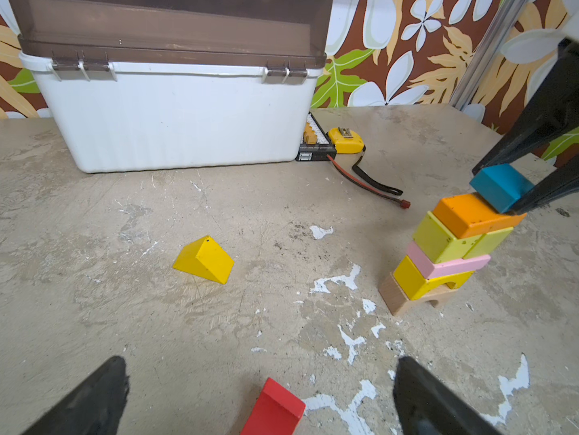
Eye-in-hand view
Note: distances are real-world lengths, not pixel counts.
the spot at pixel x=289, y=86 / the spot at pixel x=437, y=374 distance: 32.0 cm
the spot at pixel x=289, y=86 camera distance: 34.1 cm
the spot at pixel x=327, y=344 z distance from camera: 24.6 cm
